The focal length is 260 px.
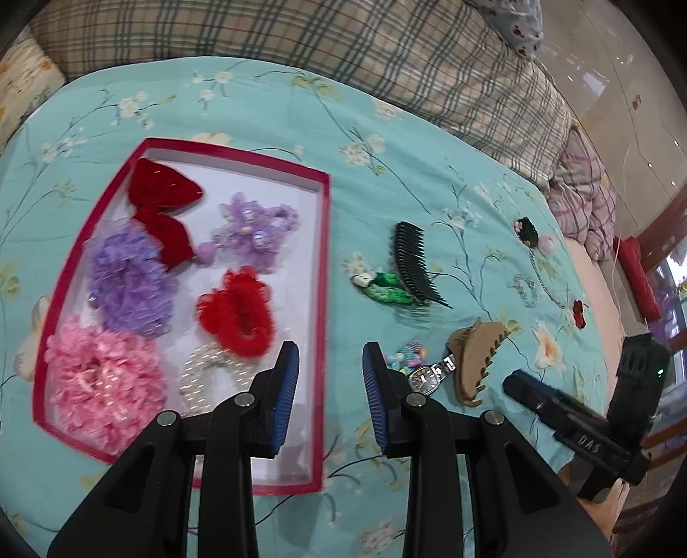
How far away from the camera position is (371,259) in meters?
0.282

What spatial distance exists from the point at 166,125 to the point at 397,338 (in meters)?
0.355

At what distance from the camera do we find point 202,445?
0.064 meters

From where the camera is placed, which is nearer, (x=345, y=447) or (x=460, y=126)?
(x=345, y=447)

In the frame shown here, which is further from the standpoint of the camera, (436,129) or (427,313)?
(436,129)

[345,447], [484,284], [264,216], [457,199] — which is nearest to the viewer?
[345,447]

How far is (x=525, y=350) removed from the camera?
278 millimetres

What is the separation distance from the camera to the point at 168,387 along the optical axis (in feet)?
0.483

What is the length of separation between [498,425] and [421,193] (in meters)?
0.350

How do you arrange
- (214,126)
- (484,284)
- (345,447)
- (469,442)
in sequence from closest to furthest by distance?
1. (469,442)
2. (345,447)
3. (214,126)
4. (484,284)

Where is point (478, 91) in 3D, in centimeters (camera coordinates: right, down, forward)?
(32.0, -41.6, 40.0)

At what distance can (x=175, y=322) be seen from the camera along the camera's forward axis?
0.563ft

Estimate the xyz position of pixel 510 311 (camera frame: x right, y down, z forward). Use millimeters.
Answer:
(247, 40, 305)

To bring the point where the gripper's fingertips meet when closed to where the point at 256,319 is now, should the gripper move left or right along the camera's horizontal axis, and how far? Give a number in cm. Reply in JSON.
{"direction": "left", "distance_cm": 4.8}

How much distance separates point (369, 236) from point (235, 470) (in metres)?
0.273

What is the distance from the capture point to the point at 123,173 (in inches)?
7.08

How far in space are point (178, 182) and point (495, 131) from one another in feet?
2.206

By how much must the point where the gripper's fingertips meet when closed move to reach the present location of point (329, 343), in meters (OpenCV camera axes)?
(-0.001, 0.015, 0.085)

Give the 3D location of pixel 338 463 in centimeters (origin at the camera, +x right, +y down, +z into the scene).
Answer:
(0.5, 13.4, 16.5)

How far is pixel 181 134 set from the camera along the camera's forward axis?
23.6 centimetres

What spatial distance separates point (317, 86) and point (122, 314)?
38.3 centimetres

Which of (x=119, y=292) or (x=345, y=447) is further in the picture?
(x=345, y=447)

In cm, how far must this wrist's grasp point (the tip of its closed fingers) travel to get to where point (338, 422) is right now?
9.1

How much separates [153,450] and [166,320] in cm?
13.4

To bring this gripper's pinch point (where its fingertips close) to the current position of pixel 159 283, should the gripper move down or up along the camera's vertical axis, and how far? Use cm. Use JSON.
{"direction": "up", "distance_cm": 3.5}

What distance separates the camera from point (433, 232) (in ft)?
1.093

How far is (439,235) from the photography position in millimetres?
334
